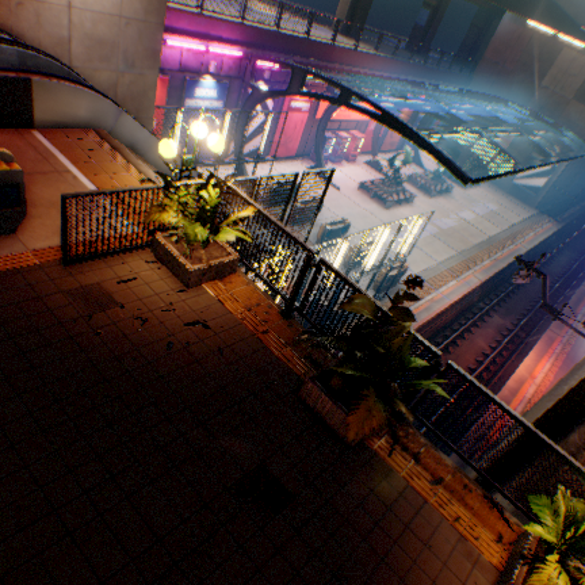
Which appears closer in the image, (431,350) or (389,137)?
(431,350)

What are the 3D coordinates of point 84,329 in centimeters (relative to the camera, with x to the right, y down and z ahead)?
(-280, 53, 595)

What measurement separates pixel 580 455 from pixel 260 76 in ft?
79.5

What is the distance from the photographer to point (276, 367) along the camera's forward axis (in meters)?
6.50

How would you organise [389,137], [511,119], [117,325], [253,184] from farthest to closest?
[389,137] > [511,119] > [253,184] > [117,325]

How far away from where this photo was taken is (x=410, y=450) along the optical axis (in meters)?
6.03

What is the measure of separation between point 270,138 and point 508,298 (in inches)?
735

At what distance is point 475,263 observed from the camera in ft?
91.5

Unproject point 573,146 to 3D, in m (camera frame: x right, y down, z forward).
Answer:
(25.25, -12.88, 39.20)

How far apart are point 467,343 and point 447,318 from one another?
175 centimetres

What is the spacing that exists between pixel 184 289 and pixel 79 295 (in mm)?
1564

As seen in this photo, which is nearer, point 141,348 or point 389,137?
point 141,348

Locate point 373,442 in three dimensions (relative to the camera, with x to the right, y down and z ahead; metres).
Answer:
(1.15, 2.13, 5.94)

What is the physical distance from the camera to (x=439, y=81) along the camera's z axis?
39.2 meters

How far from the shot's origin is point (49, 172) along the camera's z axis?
865 centimetres

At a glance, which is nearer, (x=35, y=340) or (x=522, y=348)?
(x=35, y=340)

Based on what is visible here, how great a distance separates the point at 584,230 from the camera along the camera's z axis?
1868 inches

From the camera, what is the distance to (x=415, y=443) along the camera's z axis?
615 centimetres

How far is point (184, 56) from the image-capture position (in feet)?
68.6

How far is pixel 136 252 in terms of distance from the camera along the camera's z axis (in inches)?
299

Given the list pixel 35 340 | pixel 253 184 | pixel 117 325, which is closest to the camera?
pixel 35 340

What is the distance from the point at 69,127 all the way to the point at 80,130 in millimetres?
227

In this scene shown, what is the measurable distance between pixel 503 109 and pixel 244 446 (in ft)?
122
